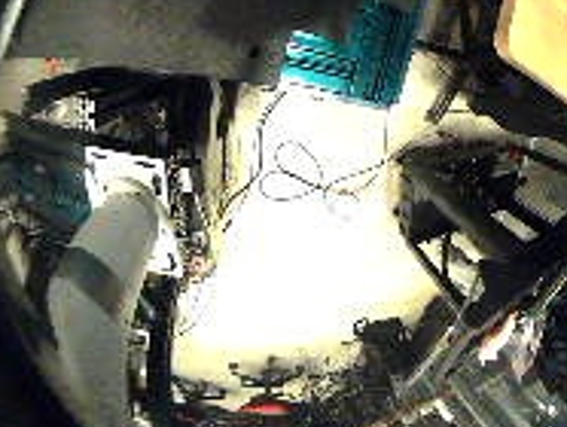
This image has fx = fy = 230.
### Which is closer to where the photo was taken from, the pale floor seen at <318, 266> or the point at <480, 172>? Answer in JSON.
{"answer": "point at <480, 172>"}

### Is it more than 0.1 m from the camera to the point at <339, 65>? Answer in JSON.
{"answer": true}

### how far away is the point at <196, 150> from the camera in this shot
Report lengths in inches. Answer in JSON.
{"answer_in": 27.4}

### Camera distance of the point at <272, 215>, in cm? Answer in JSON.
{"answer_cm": 126.6}

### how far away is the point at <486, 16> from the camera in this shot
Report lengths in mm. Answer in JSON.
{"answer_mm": 504}

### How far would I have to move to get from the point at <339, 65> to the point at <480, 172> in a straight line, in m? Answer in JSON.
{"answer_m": 1.131}

